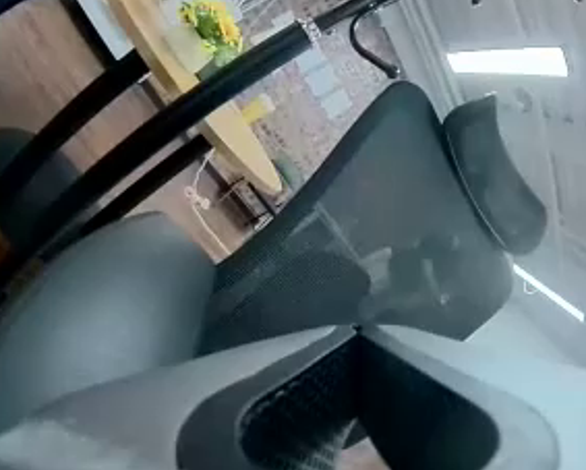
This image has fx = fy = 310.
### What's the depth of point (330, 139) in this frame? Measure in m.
It's roughly 2.90 m from the lens.

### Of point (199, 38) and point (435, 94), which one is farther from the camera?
The more distant is point (435, 94).

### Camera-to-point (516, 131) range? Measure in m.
It's 2.25 m away.

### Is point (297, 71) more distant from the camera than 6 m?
No.

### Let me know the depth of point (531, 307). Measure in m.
Looks like 3.41 m.

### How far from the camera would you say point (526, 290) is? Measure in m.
Point (526, 290) sits about 3.35 m away.

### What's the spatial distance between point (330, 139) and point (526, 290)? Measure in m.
Best guess: 3.12 m.

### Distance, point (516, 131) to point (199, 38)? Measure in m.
Best guess: 2.82 m.

